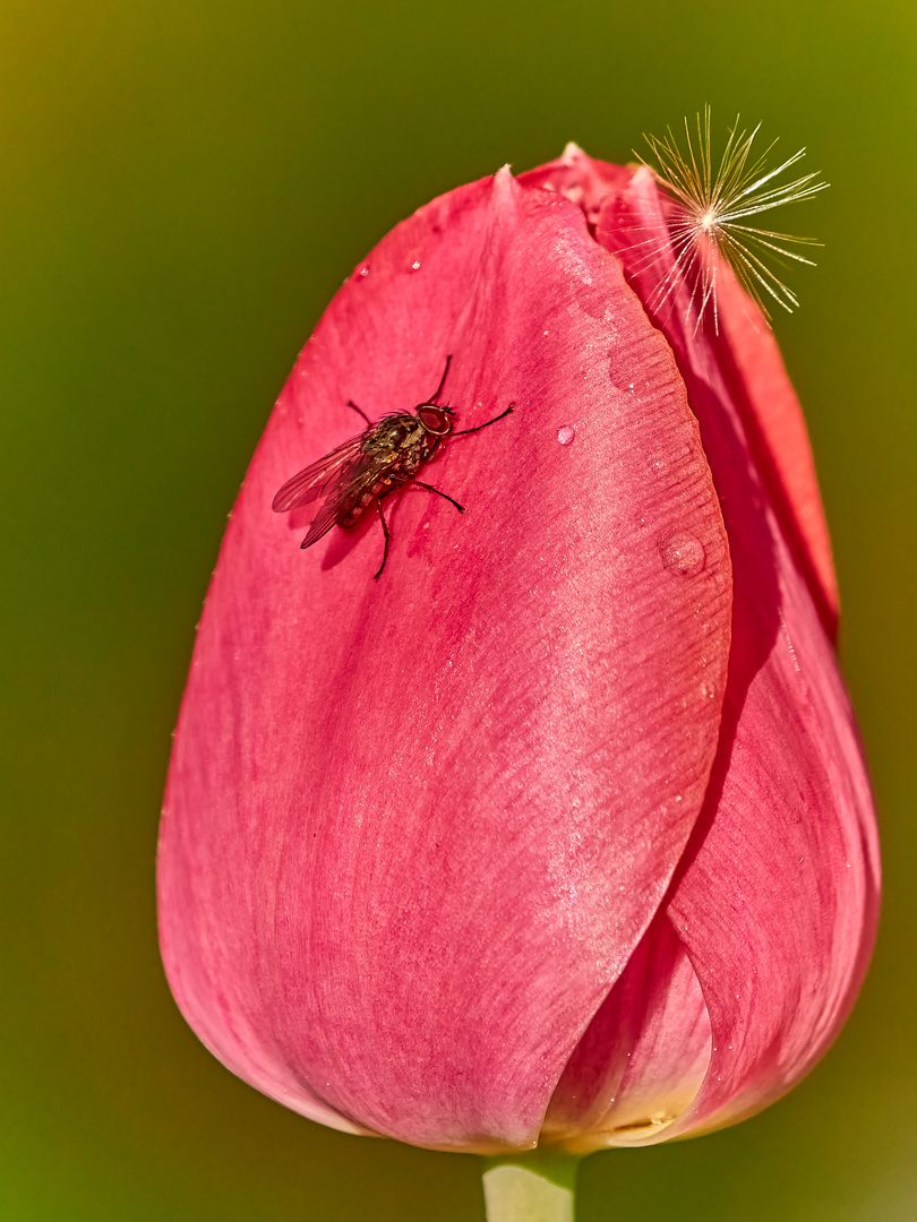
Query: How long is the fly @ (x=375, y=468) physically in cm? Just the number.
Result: 1.4
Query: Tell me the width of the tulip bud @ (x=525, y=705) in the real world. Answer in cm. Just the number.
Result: 3.3
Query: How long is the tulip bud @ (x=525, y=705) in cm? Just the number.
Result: 4.9
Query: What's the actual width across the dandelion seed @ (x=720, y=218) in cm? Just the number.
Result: 1.3
